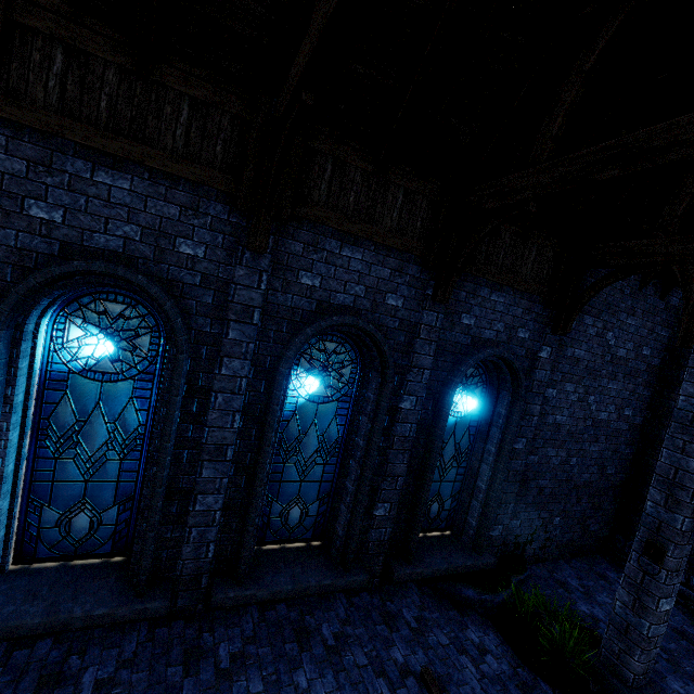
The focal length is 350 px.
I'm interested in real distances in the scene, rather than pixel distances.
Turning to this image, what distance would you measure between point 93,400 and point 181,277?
6.54 feet

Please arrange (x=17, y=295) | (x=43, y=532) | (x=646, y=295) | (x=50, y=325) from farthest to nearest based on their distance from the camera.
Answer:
(x=646, y=295) > (x=43, y=532) > (x=50, y=325) > (x=17, y=295)

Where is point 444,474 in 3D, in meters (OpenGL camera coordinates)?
(1.99, -2.61, -7.11)

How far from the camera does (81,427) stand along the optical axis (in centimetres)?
448

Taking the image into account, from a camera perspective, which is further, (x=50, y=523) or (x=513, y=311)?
(x=513, y=311)

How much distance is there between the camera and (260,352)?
15.9 ft

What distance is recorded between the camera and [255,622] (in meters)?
5.16

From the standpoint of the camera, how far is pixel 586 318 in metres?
7.43

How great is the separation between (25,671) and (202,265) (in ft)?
16.7

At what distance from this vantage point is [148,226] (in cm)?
407

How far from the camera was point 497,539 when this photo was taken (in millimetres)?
7398

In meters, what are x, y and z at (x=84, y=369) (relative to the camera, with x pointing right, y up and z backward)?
(-3.33, -0.28, -4.39)

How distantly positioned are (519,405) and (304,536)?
467 centimetres

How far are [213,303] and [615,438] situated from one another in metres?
9.80

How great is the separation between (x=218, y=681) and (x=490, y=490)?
5336mm

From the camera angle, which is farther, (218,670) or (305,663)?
(305,663)

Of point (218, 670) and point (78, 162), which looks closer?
point (78, 162)

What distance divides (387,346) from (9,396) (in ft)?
15.1

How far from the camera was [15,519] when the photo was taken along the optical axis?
4324mm

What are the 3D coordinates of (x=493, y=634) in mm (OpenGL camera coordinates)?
(2498, -4894, -5898)

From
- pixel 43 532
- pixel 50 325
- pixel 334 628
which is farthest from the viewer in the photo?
pixel 334 628

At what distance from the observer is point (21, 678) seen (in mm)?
3893

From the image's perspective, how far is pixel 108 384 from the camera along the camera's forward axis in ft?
14.8
